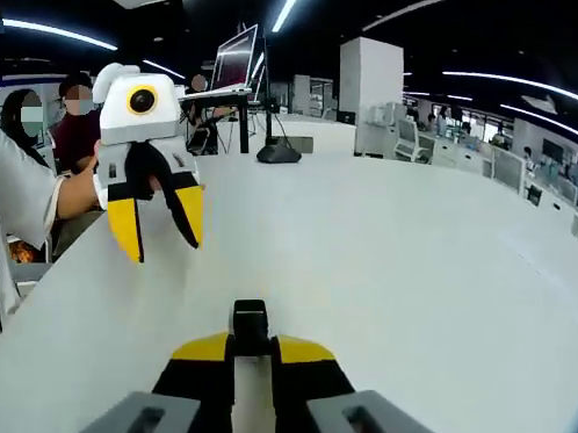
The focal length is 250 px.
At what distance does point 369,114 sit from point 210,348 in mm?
5044

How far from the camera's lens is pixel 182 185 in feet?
0.566

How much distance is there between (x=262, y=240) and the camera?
242 mm

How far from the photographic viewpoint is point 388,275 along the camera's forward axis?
207mm

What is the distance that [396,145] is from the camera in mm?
3320

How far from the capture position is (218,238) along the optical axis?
0.237 metres

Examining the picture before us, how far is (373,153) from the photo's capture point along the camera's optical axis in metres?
4.617

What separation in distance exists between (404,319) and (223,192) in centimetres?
29.5

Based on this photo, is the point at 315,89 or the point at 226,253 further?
the point at 315,89

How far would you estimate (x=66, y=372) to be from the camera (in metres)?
0.076

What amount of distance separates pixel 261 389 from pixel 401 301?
12.9 centimetres

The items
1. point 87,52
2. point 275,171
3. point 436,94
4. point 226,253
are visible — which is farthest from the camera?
point 436,94

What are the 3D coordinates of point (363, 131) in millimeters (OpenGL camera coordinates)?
(1514, 1675, -4511)

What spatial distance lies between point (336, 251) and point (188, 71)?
6.260m

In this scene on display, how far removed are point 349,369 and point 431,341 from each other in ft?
0.228

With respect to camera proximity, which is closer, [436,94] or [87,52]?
[87,52]

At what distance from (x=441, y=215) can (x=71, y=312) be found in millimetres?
487

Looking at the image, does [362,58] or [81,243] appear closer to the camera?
[81,243]

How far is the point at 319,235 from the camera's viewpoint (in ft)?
0.859

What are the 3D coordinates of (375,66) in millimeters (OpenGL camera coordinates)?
(1813, 2968, -4009)

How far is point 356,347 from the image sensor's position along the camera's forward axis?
135mm

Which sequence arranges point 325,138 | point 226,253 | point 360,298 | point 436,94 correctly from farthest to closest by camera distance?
1. point 436,94
2. point 325,138
3. point 226,253
4. point 360,298

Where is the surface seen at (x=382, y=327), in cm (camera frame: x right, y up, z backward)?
(6.8, -7.6, -15.1)
